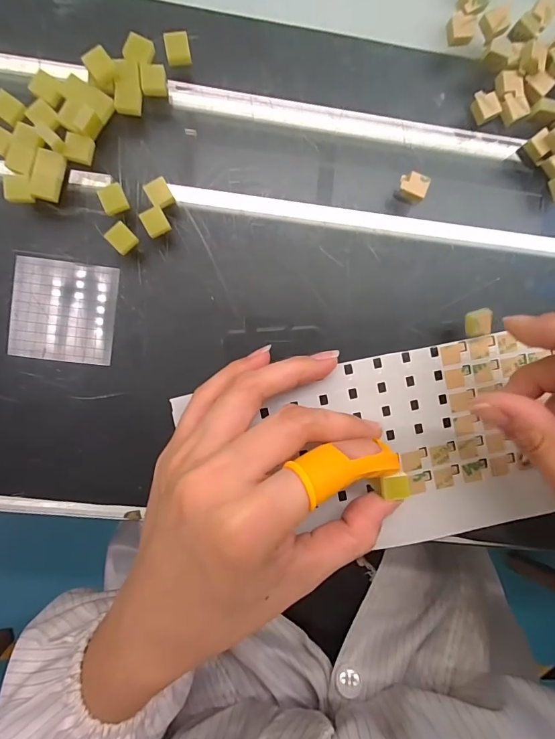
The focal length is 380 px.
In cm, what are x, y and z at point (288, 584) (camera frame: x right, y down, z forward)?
(0.4, 8.3, 14.8)

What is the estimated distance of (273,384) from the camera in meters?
0.16

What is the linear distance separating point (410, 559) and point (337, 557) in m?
0.19

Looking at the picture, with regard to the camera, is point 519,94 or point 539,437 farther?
point 519,94

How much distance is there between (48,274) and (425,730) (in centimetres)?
243.0

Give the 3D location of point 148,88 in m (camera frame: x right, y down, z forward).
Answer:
(-0.058, -0.126, 0.171)

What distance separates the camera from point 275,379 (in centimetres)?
15.9

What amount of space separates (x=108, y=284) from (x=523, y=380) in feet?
8.01

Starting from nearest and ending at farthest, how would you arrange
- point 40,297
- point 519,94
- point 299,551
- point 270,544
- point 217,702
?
1. point 270,544
2. point 299,551
3. point 519,94
4. point 217,702
5. point 40,297

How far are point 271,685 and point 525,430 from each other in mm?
266

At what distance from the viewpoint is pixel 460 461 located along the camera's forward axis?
18.9 cm

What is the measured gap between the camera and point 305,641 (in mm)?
286

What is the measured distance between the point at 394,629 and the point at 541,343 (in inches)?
9.91

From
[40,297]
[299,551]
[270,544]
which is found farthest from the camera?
[40,297]

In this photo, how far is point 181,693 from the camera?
0.730 ft

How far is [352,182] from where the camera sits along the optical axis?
90.4 cm

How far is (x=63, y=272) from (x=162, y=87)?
233.7cm

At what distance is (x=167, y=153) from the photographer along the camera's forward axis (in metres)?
0.81

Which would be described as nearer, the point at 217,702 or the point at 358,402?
the point at 358,402

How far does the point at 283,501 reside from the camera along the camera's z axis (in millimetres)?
129

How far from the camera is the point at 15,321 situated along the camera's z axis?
213.1 centimetres

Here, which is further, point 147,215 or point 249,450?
point 147,215

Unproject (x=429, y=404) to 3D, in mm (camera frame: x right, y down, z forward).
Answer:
(75, 17, 187)
